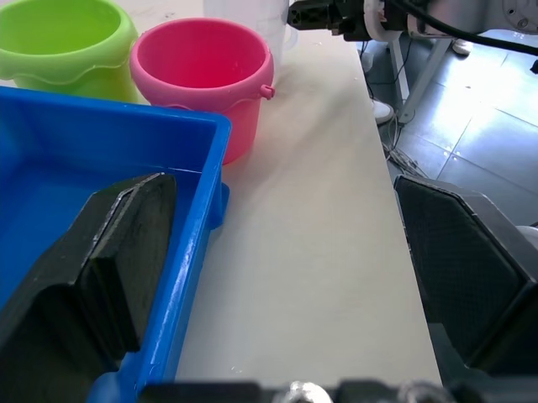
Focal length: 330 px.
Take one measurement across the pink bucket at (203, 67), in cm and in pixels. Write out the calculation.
Physical size ≈ 11.4 cm
Edge pixels: (154, 27), (258, 113)
Size in the image = √((258 - 154)² + (113 - 27)²) = 135 px
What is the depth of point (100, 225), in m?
0.063
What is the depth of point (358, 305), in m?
0.250
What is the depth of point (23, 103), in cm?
23.9
